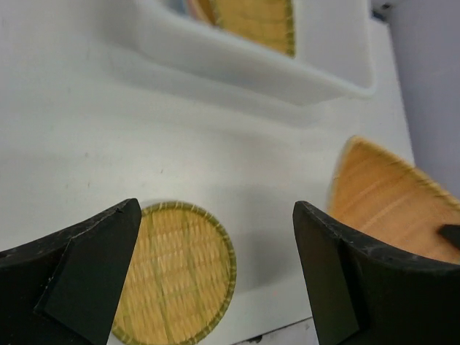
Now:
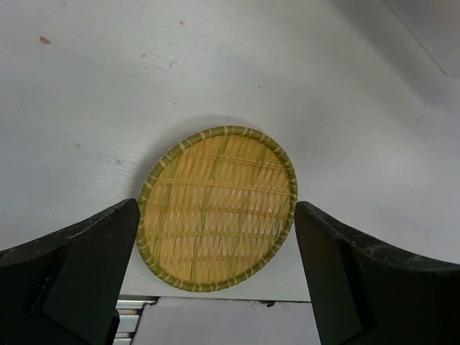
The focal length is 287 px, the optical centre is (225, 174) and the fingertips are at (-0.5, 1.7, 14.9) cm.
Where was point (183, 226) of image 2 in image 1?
[145, 298]
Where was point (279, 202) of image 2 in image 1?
[216, 246]
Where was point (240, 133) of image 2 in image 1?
[157, 208]
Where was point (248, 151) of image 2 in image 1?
[171, 218]
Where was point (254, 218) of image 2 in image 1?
[203, 268]
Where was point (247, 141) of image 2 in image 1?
[167, 212]
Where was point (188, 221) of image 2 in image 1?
[147, 292]
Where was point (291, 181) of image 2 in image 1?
[216, 226]
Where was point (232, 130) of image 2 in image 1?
[150, 209]
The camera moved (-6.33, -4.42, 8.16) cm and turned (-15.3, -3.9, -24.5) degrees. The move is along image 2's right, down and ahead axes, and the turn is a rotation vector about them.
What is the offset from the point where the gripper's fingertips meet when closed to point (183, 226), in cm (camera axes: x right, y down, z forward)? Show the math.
In image 1: (145, 298)
Lens distortion: small
Corrected for the turn = (145, 298) rotated by (15.3, 3.9, 24.5) degrees = (144, 179)
Shift in y = 179 − 226 = -47 px
Pixels from centre = 179 − 174 = 5 px
Depth = (focal length × move down − pixels from centre × move ahead) / shift = (287 × (-4.42) − 5 × 8.16) / (-47) = (-1268.54 − 40.8) / (-47) = -1309.34 / (-47) = 27.9 cm
Right of the camera = (x − centre x) × depth / focal length = (183 − 225) × 27.9 / 287 = -4.1 cm
Down from the camera = (y − centre y) × depth / focal length = (226 − 174) × 27.9 / 287 = 5.1 cm
From the fingertips = (right, down, depth) − fingertips = (-4.1, 5.1, 27.9) − (-0.5, 1.7, 14.9) = (-3.6, 3.4, 13.0) cm
Is that point where the fingertips would close? no
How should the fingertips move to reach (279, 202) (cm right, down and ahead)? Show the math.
In image 1: (216, 246)
Lens distortion: small
Corrected for the turn = (216, 246) rotated by (15.3, 3.9, 24.5) degrees = (223, 164)
Shift in x = 223 − 279 = -56 px
Pixels from centre = 223 − 225 = -2 px
Depth = (focal length × move right − pixels from centre × move ahead) / shift = (287 × (-6.33) − (-2) × 8.16) / (-56) = (-1816.71 − (-16.32)) / (-56) = -1800.39 / (-56) = 32.1 cm
Right of the camera = (x − centre x) × depth / focal length = (279 − 225) × 32.1 / 287 = 6.0 cm
Down from the camera = (y − centre y) × depth / focal length = (202 − 174) × 32.1 / 287 = 3.1 cm
From the fingertips = (right, down, depth) − fingertips = (6.0, 3.1, 32.1) − (-0.5, 1.7, 14.9) = (6.5, 1.4, 17.2) cm
Is that point where the fingertips would close? no
